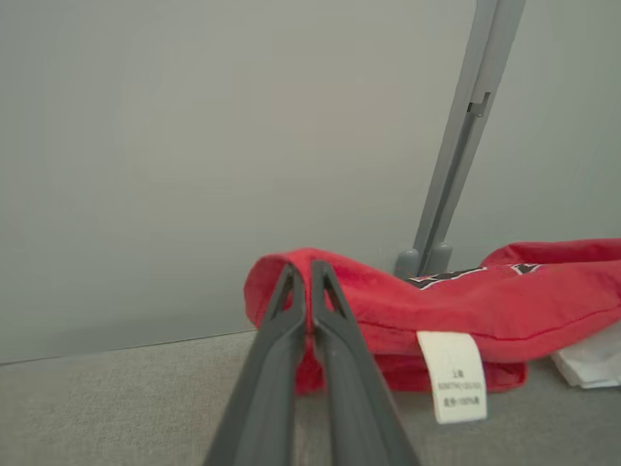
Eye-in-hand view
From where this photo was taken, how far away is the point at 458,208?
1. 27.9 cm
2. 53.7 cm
2

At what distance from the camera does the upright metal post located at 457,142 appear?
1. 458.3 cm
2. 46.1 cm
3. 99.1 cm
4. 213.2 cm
2

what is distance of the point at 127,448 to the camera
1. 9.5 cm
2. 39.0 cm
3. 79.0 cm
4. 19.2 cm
4

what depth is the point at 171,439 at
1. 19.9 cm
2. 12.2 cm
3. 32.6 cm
1

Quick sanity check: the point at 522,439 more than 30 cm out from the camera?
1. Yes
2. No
2

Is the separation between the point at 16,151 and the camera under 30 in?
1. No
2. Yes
2

